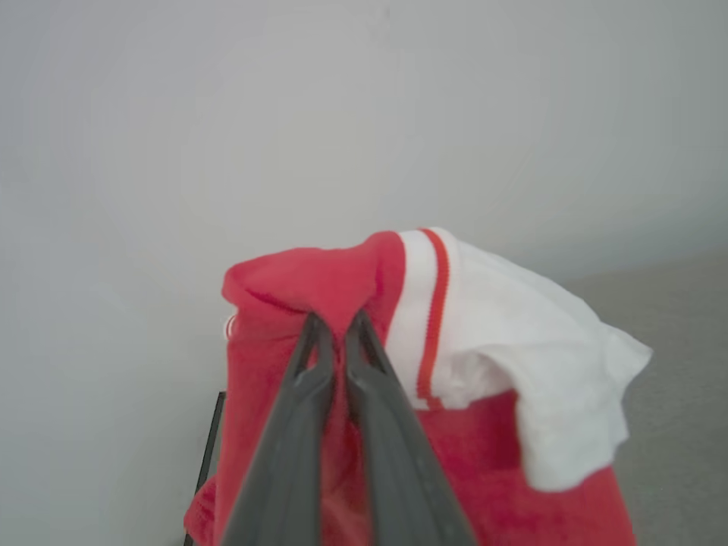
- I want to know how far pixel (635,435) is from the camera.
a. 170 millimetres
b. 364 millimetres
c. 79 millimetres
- b.
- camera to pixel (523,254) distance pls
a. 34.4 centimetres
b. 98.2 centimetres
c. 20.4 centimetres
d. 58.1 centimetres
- d.
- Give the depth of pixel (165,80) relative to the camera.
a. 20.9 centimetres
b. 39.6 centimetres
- b.
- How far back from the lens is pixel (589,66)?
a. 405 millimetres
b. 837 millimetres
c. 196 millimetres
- a.
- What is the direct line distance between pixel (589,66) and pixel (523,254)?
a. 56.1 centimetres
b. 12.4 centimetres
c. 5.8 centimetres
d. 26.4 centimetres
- d.
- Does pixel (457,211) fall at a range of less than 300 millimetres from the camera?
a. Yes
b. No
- b.
